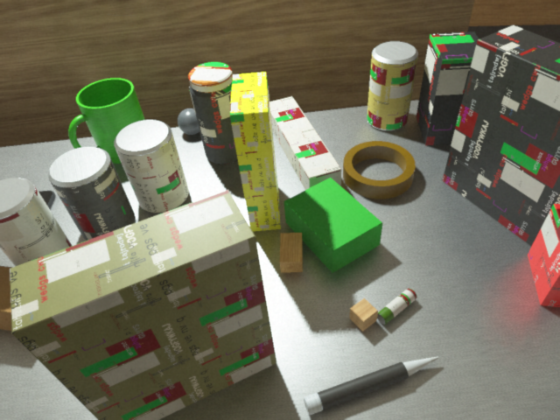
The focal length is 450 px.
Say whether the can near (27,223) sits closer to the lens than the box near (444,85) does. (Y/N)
Y.

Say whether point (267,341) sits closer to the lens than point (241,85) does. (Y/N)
Y.

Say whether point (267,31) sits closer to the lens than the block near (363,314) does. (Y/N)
N.

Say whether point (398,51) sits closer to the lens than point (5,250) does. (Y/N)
N.

